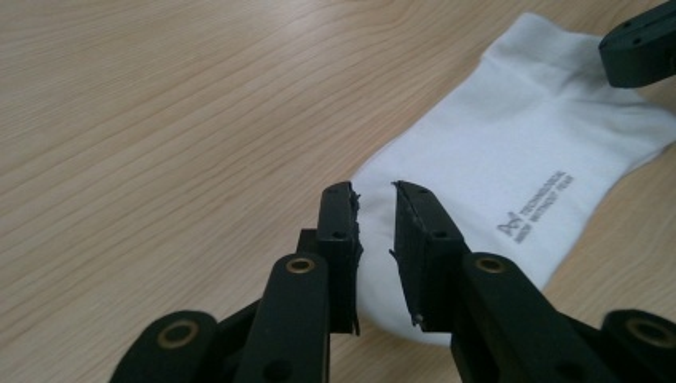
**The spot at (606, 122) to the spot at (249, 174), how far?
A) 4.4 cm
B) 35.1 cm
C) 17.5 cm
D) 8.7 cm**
C)

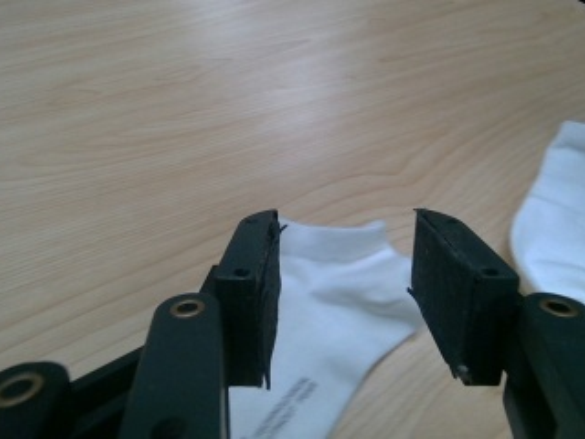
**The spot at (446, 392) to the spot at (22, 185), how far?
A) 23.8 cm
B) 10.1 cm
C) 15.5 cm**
A)

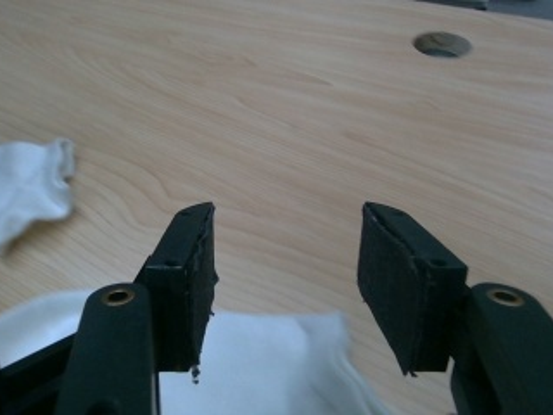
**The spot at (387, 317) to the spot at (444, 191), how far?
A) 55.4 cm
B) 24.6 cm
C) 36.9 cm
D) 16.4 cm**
D)

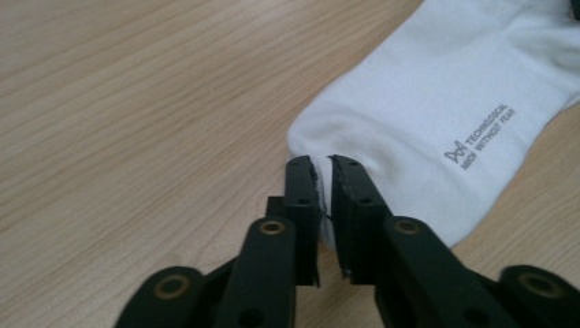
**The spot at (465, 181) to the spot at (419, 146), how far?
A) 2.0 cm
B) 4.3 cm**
A)

